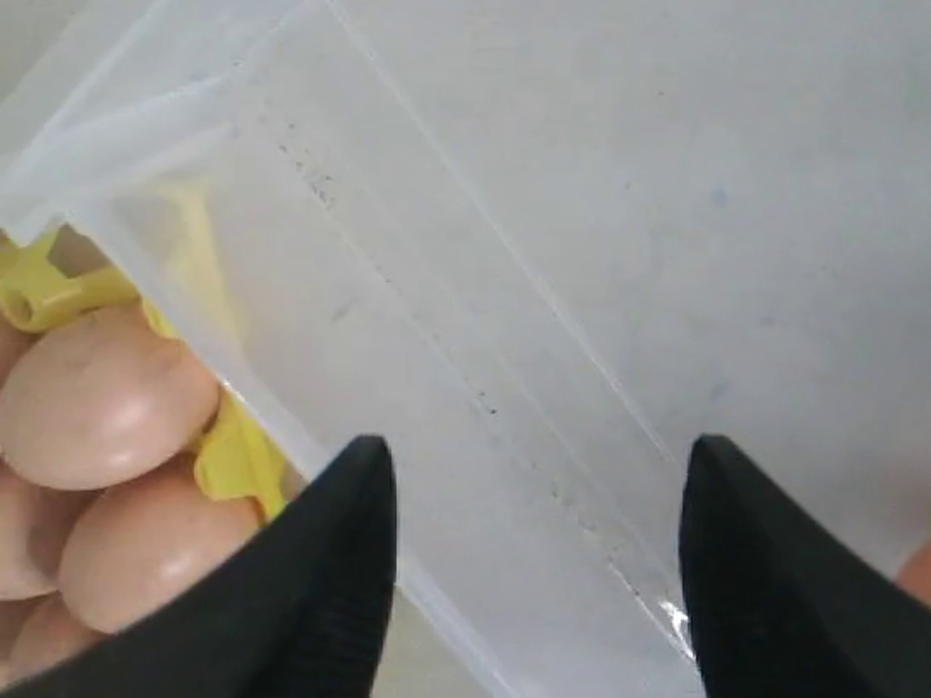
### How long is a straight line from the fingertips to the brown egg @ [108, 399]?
5.3 inches

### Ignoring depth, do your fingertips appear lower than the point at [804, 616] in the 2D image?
no

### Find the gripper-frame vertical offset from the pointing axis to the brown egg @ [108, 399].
down by 1.1 inches

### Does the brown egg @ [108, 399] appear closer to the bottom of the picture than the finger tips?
no

